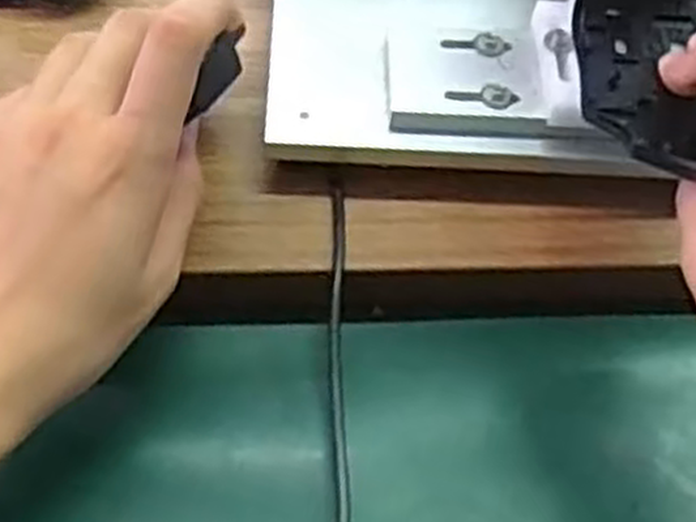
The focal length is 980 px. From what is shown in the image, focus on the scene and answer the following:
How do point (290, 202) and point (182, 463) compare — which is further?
point (290, 202)

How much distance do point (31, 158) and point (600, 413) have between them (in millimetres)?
231

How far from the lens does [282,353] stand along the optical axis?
0.382m

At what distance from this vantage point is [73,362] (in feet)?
0.981

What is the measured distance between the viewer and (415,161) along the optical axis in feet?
1.293

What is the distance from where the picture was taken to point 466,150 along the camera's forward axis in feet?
1.286

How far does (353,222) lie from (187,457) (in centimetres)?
11.0

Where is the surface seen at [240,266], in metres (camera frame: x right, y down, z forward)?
(-0.041, 0.002, 0.369)

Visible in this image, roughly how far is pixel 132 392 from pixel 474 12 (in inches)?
8.57

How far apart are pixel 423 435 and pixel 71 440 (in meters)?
0.131

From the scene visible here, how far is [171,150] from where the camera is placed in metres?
0.301

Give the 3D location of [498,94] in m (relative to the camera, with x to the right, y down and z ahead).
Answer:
(0.058, -0.065, 0.385)

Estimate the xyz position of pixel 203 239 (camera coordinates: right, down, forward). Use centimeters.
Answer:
(-5.6, -0.8, 37.5)

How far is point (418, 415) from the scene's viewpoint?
0.376 metres

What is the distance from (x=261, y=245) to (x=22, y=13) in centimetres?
18.3

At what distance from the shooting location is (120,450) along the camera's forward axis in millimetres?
361

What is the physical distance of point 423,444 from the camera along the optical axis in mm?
370

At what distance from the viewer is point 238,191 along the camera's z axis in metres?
0.394

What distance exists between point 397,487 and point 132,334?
0.112 m
